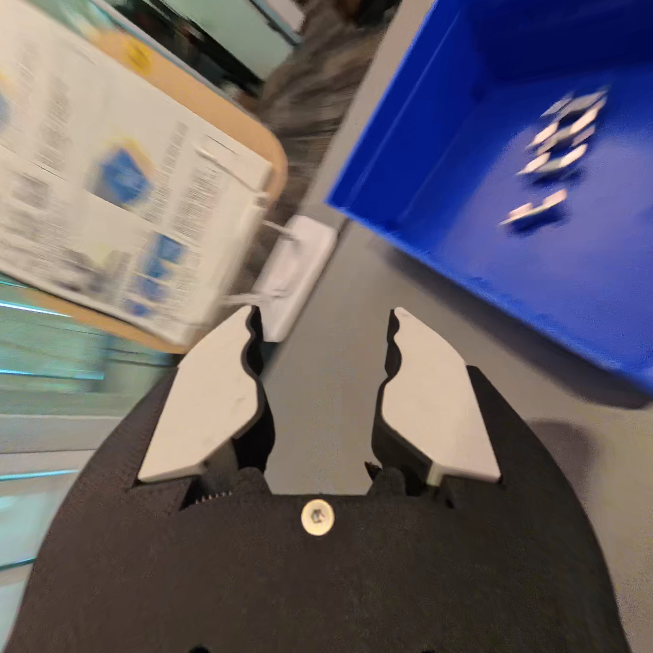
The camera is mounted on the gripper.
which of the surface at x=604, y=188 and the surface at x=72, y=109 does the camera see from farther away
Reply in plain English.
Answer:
Measured from the camera, the farther of the surface at x=604, y=188 and the surface at x=72, y=109 is the surface at x=72, y=109.
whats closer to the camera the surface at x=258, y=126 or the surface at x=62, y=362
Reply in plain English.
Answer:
Of the surface at x=258, y=126 and the surface at x=62, y=362, the camera is closer to the surface at x=258, y=126.
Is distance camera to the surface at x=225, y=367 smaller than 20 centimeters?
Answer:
Yes
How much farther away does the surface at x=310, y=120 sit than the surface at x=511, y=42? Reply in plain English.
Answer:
The depth of the surface at x=310, y=120 exceeds that of the surface at x=511, y=42 by 213.7 centimeters.
